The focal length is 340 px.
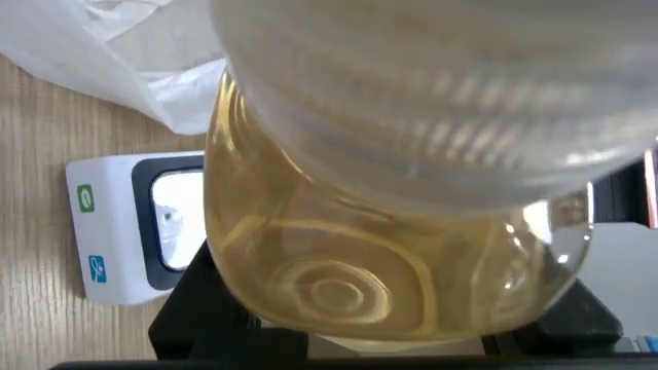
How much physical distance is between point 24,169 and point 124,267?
0.09 metres

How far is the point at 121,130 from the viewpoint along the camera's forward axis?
9.85 inches

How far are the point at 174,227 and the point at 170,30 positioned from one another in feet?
0.58

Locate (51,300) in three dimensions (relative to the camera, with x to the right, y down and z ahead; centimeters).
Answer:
(-17.2, 7.2, 20.9)

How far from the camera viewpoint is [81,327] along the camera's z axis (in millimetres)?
221

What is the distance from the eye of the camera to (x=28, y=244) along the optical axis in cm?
20.1

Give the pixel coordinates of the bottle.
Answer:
[412,215]

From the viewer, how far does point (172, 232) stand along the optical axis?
21.6 centimetres

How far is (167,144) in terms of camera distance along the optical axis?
0.910 ft

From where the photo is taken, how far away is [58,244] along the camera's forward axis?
21.3 centimetres

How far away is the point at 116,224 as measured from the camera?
19.7cm

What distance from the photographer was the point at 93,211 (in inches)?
8.02

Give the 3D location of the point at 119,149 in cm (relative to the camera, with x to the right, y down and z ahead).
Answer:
(-15.4, -2.6, 24.8)

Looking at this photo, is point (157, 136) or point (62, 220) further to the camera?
point (157, 136)

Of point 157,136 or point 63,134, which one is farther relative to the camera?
point 157,136

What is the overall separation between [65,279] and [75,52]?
140 millimetres
